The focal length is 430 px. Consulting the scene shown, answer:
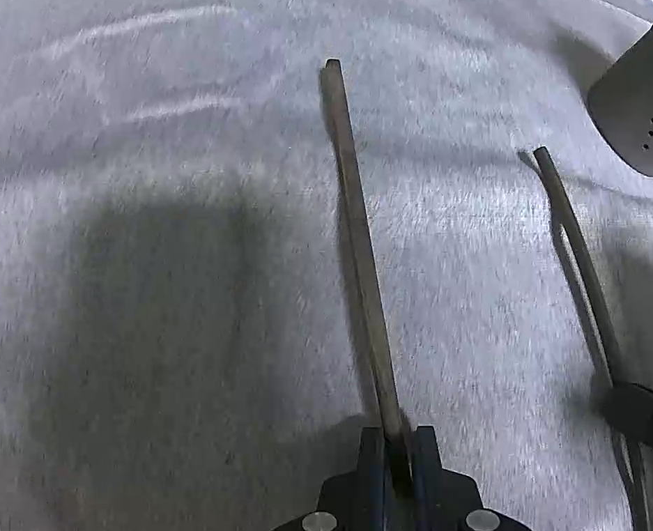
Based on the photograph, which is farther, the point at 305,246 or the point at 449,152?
the point at 449,152

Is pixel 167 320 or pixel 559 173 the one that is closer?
pixel 167 320

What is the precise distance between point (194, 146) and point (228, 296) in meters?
0.060

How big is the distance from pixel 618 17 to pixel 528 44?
0.209 m

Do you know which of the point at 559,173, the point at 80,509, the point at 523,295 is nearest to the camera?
the point at 80,509

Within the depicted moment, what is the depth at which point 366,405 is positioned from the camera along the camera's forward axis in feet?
0.420

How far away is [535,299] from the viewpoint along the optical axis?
15.6 centimetres

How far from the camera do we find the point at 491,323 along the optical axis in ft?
0.483

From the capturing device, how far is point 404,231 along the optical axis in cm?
15.5

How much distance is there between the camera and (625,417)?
133mm

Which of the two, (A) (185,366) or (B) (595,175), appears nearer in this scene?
(A) (185,366)

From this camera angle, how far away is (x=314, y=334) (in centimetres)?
13.4

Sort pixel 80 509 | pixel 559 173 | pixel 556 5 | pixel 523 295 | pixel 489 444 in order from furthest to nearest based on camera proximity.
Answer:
1. pixel 556 5
2. pixel 559 173
3. pixel 523 295
4. pixel 489 444
5. pixel 80 509

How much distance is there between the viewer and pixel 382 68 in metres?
0.187

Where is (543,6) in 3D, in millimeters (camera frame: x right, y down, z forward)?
(157, -213, 262)

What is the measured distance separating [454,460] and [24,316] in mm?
153

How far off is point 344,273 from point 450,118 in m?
0.094

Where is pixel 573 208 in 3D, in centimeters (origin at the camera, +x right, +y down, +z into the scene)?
(11.6, -3.1, 17.9)

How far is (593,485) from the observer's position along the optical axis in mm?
131

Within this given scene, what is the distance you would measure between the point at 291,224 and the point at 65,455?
10.6 centimetres

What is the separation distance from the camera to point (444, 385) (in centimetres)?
13.5

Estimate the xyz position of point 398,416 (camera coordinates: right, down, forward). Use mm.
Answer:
(22, 47, 127)

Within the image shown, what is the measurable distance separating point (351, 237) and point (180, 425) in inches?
3.28
